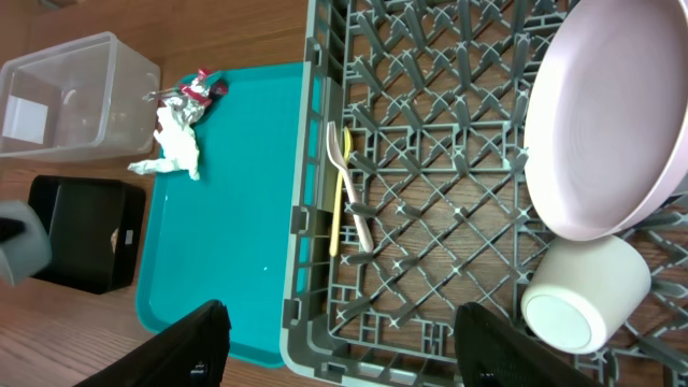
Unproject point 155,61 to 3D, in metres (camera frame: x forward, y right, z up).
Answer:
(0.638, -0.342, 0.239)

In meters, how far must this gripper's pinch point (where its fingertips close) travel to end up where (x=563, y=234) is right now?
0.246

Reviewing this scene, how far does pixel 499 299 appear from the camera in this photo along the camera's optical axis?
35.8cm

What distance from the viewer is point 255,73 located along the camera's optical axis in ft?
1.732

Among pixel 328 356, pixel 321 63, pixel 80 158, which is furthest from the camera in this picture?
pixel 80 158

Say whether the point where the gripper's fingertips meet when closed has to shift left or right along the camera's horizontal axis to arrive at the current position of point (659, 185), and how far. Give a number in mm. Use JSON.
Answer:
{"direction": "right", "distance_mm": 168}

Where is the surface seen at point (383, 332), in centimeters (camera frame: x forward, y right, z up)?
(40.3, 4.9, -16.3)

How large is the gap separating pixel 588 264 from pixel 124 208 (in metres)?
0.624

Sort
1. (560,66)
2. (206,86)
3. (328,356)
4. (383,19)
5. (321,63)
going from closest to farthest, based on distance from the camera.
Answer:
(560,66), (328,356), (321,63), (383,19), (206,86)

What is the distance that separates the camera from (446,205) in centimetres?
39.6

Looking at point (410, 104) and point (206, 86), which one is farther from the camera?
point (206, 86)

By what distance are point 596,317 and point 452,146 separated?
22.0 cm

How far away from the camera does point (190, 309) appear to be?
52.1 cm

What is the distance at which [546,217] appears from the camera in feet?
0.980

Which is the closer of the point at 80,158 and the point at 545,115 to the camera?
the point at 545,115

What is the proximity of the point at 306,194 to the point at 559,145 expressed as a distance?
26.0 cm

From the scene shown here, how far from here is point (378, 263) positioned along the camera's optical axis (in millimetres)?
412

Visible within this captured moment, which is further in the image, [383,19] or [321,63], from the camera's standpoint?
[383,19]

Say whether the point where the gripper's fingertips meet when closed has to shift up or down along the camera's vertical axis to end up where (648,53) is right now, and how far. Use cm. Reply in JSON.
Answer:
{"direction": "up", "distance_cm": 12.8}

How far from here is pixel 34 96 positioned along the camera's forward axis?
692mm

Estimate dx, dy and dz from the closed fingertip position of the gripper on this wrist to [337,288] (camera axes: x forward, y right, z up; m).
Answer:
(0.332, -0.005, -0.084)

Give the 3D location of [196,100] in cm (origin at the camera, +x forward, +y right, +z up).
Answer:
(52.6, -21.9, 13.8)

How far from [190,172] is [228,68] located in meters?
0.182

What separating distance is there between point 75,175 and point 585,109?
2.720 ft

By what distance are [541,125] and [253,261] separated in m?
0.389

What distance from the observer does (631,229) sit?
321 millimetres

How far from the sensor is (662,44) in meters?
0.218
